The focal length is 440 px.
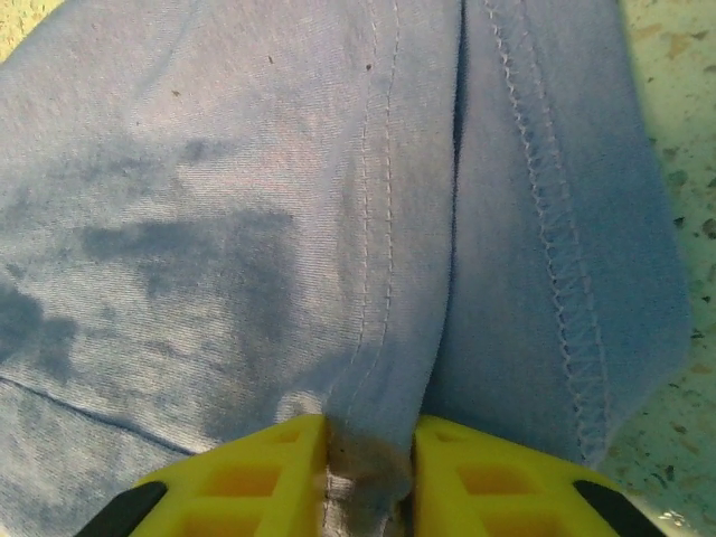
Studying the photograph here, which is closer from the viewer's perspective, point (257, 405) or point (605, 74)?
point (605, 74)

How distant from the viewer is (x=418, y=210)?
9.3 cm

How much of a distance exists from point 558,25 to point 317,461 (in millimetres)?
91

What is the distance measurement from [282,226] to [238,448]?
0.057 metres

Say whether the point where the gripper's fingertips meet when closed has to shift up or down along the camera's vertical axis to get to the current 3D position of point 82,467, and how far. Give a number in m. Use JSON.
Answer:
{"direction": "down", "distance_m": 0.020}

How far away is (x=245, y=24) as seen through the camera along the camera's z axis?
0.391ft

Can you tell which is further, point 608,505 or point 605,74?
point 605,74

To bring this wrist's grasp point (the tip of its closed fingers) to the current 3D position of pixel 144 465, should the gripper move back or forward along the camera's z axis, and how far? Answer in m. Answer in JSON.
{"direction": "forward", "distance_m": 0.023}

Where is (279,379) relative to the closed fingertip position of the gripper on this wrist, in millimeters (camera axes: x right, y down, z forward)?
(-21, -8, 16)

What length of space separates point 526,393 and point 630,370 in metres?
0.019

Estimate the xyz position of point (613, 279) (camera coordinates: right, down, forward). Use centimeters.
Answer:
(4.6, 0.1, 7.9)

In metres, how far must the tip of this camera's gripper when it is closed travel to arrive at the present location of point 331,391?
0.012

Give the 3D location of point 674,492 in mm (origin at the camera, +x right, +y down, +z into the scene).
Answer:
(60, 42, 82)

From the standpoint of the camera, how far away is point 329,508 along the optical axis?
0.092m

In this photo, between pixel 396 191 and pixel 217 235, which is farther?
pixel 217 235

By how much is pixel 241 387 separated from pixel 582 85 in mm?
100

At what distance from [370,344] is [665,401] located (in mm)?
57

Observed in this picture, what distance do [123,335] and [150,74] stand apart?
82 millimetres

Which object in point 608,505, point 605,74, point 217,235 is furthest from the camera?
point 217,235

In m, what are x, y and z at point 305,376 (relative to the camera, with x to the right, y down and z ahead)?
(-0.013, 0.025, 0.105)

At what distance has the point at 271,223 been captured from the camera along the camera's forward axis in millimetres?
115

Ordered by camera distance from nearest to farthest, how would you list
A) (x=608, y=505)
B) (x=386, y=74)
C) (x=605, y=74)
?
(x=608, y=505) → (x=605, y=74) → (x=386, y=74)

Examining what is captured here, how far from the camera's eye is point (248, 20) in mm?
119

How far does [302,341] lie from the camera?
0.107 meters

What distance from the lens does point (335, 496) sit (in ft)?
0.299

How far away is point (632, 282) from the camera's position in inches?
3.08

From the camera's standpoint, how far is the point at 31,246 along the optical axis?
0.151 meters
